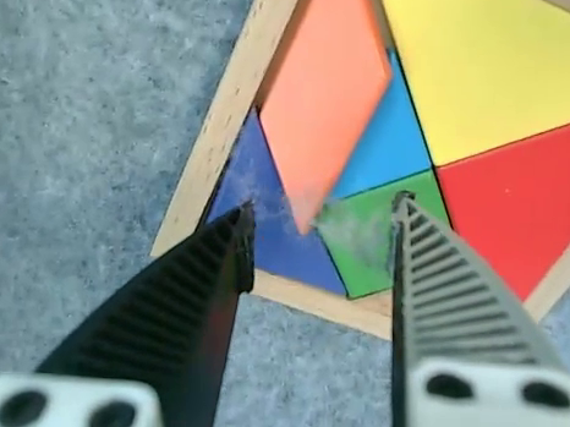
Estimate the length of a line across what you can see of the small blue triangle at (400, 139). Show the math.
Physical size ≈ 1.8 cm
Edges: (367, 126), (427, 150)
Size in pixels = √((427 - 367)² + (150 - 126)²) = 65 px
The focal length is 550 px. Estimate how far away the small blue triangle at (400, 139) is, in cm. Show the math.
Distance = focal length · physical size / size in pixels = 550 · 1.8 / 65 = 15.2 cm
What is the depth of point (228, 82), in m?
0.141
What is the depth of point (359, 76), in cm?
13.7
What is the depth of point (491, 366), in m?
0.078
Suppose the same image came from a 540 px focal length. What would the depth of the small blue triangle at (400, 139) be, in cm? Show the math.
Distance = focal length · physical size / size in pixels = 540 · 1.8 / 65 = 15.0 cm
